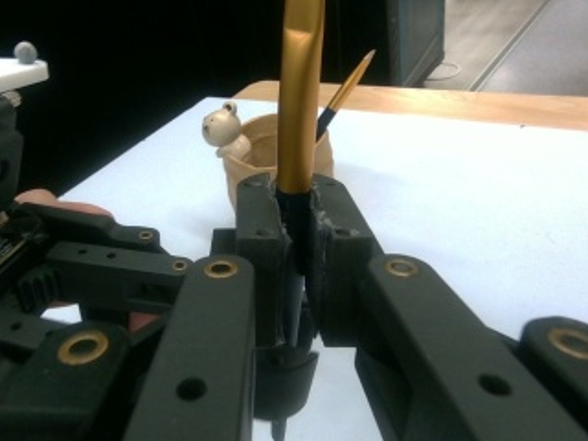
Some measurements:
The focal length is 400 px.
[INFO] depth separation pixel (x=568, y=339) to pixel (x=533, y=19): 227.1 cm
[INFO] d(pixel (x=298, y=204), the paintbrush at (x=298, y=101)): 2.8 cm
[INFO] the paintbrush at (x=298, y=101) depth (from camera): 10.5 cm
